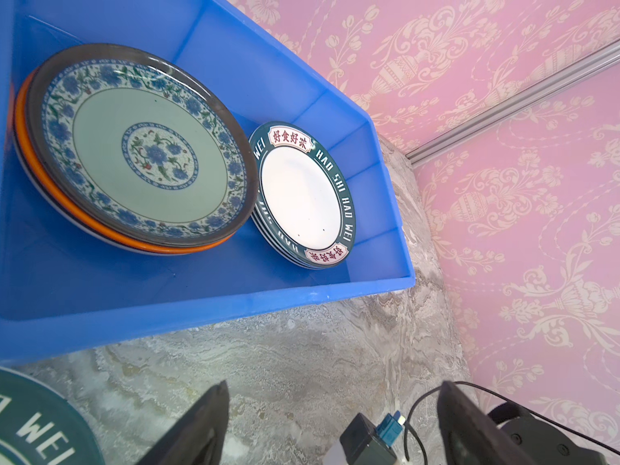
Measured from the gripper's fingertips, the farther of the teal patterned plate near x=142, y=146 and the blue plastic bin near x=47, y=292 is the teal patterned plate.
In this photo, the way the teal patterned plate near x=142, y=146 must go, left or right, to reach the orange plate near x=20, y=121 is left.
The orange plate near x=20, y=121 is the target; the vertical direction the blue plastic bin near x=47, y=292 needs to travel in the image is up.
